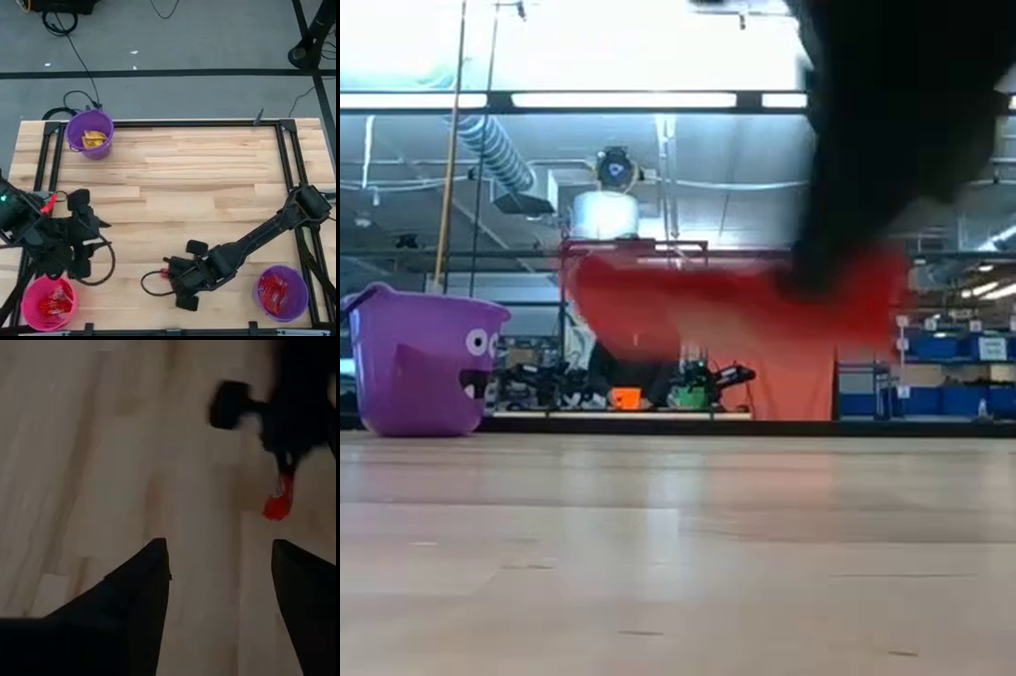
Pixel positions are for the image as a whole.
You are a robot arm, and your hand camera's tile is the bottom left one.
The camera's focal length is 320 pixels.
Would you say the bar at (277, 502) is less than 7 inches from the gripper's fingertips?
No.
